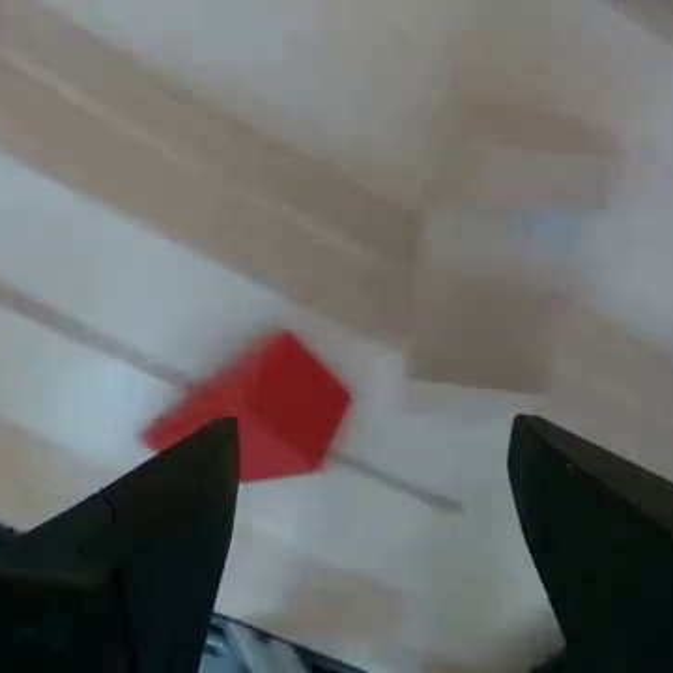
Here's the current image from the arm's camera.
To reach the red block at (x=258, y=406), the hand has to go left.
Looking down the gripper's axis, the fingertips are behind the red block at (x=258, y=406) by 0.05 meters.
